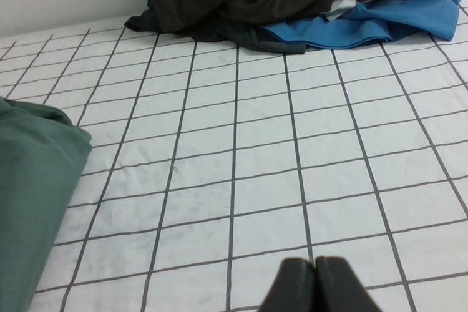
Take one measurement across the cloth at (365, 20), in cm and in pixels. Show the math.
Real span: about 19.4 cm
Edges: (265, 29), (458, 13)
Span in the image = sqrt((458 - 265)^2 + (29 - 13)^2) = 194 px
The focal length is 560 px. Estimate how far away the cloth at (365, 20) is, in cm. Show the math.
Depth = focal length * real span / span in the image = 560 * 19.4 / 194 = 56.0 cm
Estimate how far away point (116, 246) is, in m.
0.369
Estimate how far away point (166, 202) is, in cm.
39.9
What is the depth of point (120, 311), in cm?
32.4
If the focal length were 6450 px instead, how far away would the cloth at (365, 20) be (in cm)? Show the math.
Depth = focal length * real span / span in the image = 6450 * 19.4 / 194 = 645.0 cm
